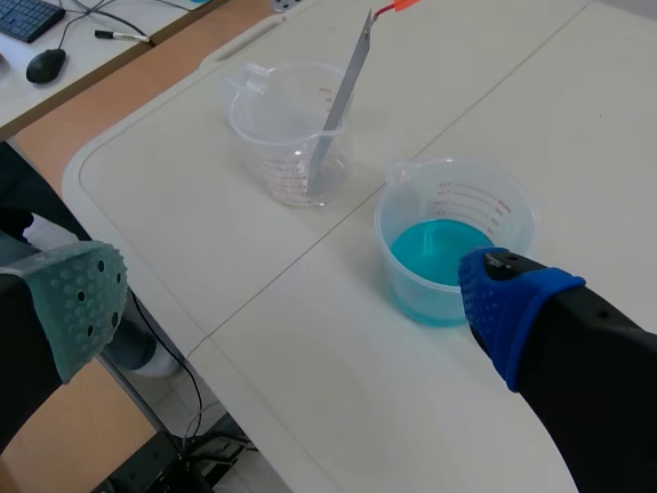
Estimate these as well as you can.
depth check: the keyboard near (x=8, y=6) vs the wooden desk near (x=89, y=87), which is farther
Farther: the keyboard
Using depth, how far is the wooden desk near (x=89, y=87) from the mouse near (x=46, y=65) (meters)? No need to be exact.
Looks like 0.10 meters.
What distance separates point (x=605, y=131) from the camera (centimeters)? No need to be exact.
Looks like 40 centimeters.
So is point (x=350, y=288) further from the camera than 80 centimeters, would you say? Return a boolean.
False
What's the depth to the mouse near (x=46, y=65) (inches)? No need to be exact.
The camera is 36 inches from the mouse near (x=46, y=65).
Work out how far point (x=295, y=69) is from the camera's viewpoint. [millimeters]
I'd say 360 millimeters.
